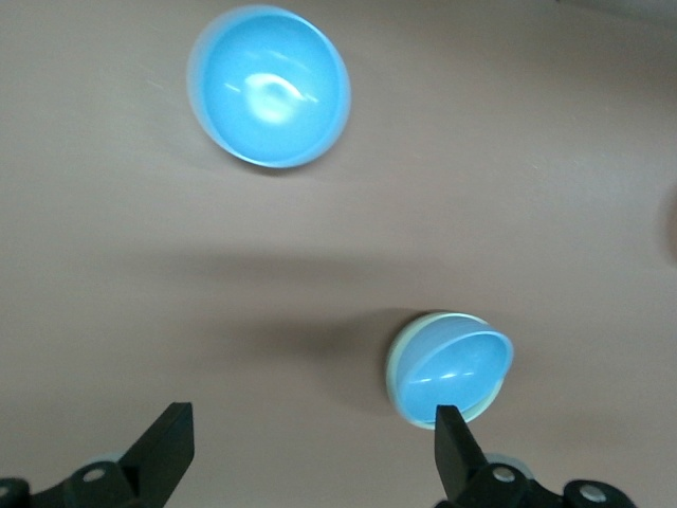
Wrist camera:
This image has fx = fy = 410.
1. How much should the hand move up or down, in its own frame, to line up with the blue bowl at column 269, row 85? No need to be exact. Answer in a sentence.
The up/down offset of the blue bowl at column 269, row 85 from the tool axis, in the gripper frame, is 21 centimetres up.
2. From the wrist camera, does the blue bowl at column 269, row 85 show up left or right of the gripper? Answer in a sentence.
To line up with the blue bowl at column 269, row 85, the gripper must shift left.
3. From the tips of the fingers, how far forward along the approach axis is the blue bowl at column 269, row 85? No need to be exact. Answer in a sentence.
The axial distance from the jaws to the blue bowl at column 269, row 85 is 26 centimetres.
